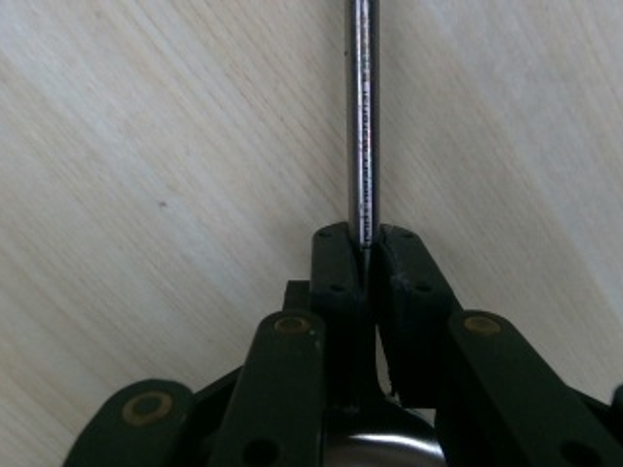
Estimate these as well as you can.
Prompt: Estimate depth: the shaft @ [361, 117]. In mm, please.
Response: 81 millimetres

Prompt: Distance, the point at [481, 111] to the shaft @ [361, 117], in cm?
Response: 3.9 centimetres

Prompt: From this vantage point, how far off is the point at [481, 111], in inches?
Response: 4.0 inches

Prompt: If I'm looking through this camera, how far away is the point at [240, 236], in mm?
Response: 109 millimetres

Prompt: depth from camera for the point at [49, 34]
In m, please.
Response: 0.095 metres

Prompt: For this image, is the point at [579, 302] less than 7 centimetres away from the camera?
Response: no

